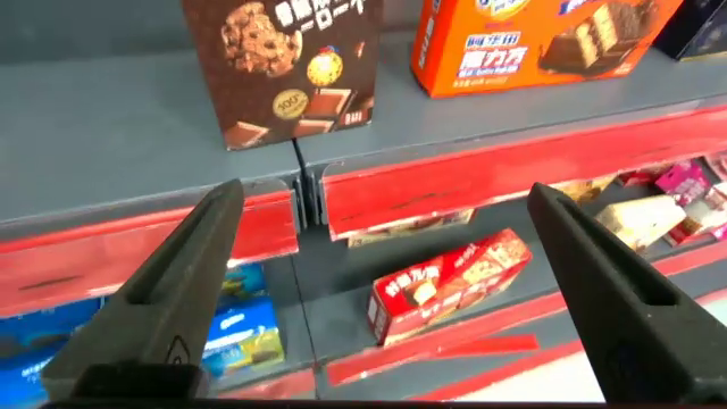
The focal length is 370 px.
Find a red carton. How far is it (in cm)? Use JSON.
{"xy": [448, 283], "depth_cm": 39.4}
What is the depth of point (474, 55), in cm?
21.6
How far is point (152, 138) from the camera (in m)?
0.214
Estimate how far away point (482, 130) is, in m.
0.218
